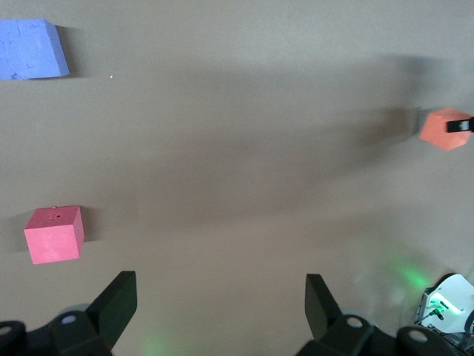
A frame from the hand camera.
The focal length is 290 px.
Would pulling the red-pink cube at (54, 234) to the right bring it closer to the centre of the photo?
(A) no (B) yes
(B)
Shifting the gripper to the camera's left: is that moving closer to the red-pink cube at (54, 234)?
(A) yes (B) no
(A)
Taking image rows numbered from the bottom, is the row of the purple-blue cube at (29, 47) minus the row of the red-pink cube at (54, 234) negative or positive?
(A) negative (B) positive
(B)
